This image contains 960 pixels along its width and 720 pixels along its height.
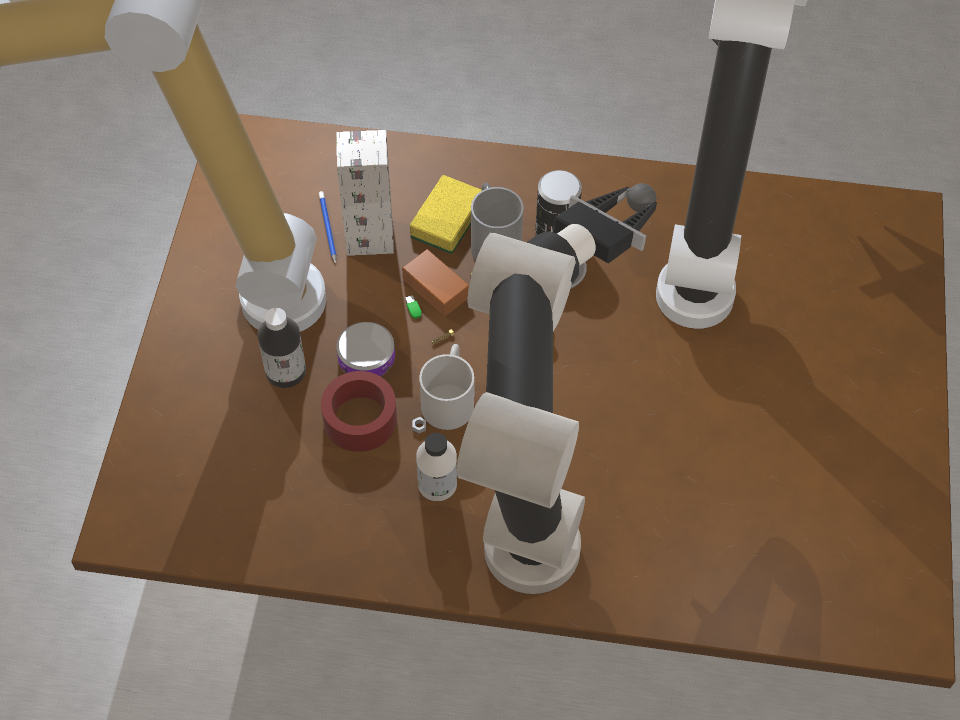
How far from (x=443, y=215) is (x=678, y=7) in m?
1.405

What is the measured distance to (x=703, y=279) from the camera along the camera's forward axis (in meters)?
2.221

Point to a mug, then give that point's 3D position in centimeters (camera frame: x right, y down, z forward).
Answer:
[495,214], at (2.4, -22.5, 236.8)

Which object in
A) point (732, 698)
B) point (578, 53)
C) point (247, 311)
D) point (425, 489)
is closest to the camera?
point (425, 489)

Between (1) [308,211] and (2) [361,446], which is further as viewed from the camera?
(1) [308,211]

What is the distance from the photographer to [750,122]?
205.8 centimetres

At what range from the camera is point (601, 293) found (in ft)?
7.673

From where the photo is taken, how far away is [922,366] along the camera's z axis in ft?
7.449

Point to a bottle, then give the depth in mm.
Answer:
(281, 349), 2161 mm

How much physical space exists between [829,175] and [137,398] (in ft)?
5.532

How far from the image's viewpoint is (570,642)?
269.8cm

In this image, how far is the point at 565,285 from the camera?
1.911m

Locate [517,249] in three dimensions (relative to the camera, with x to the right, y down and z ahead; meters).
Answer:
(0.046, -0.136, 1.889)

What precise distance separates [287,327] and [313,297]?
0.472 ft

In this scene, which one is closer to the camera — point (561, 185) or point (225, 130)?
point (225, 130)

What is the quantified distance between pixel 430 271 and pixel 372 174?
188mm

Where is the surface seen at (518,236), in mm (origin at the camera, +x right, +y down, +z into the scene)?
(58, -187, 2320)

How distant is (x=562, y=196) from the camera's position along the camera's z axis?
2.285 meters

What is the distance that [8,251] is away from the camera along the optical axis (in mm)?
3154
